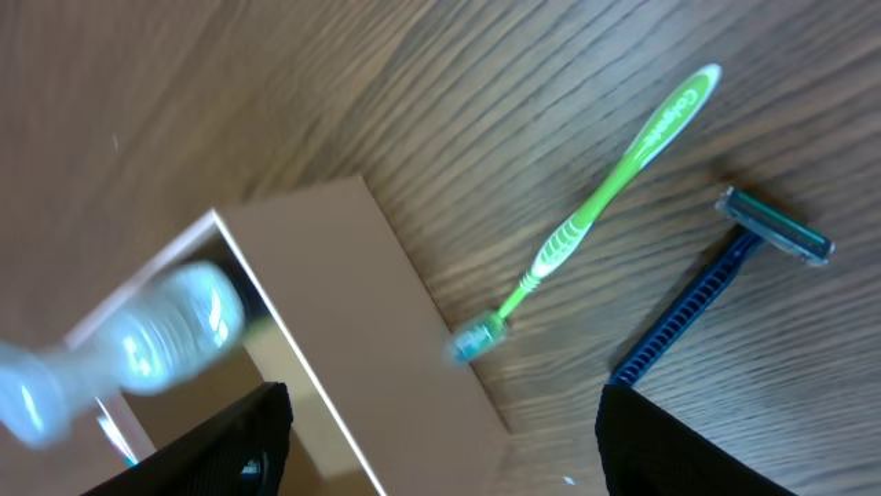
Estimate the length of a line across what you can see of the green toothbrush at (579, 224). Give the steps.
True size ~ 19.3 cm
Edge pixels: (457, 360), (720, 68)
Apparent size = sqrt((720 - 457)**2 + (360 - 68)**2) = 393 px
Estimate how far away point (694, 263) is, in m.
0.204
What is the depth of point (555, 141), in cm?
21.5
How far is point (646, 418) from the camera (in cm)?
7.4
